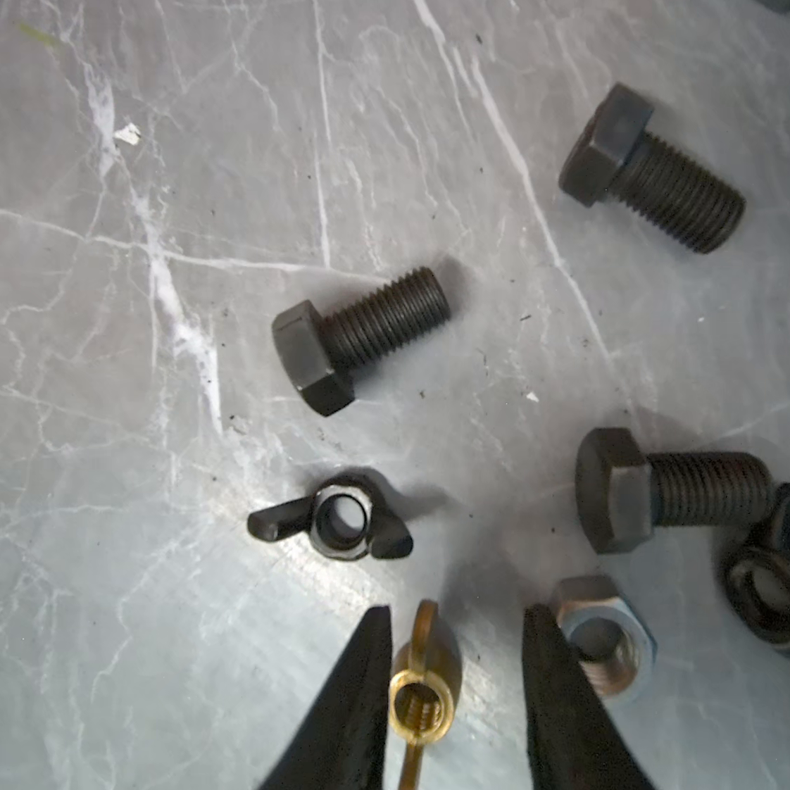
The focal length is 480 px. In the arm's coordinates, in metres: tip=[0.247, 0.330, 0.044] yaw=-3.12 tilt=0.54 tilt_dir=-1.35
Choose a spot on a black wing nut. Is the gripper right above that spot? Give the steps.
Black wing nut: at (333, 522)
Spot straight below the gripper: (465, 571)
Error right in the picture: about -0.035 m
Error up in the picture: about 0.012 m
Picture right, in the arm's axes = (cos(yaw), sin(yaw)) = (cos(-3.12), sin(-3.12)) = (-1.000, -0.022)
Picture up, in the arm's axes = (-sin(yaw), cos(yaw)) = (0.022, -1.000)
Move = error right * picture right + error up * picture up = -0.035 * (-1.000, -0.022) + 0.012 * (0.022, -1.000) = (0.035, -0.011) m
Goal = tip + move = (0.247, 0.330) + (0.035, -0.011) = (0.282, 0.319) m
Distance to move = sqrt(0.035^2 + (-0.011)^2) = 0.037 m
Lined up (within 0.02 m)? 0.037 >= 0.02, so no
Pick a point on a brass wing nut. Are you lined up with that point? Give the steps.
Brass wing nut: at (421, 688)
Spot straight below the gripper: (465, 571)
Error right in the picture: about -0.007 m
Error up in the picture: about -0.018 m
Picture right, in the arm's axes = (cos(yaw), sin(yaw)) = (cos(-3.12), sin(-3.12)) = (-1.000, -0.022)
Picture up, in the arm's axes = (-sin(yaw), cos(yaw)) = (0.022, -1.000)
Move = error right * picture right + error up * picture up = -0.007 * (-1.000, -0.022) + (-0.018) * (0.022, -1.000) = (0.007, 0.018) m
Goal = tip + move = (0.247, 0.330) + (0.007, 0.018) = (0.254, 0.348) m
Distance to move = sqrt(0.007^2 + 0.018^2) = 0.019 m
Lined up (within 0.02 m)? 0.019 < 0.02, so yes
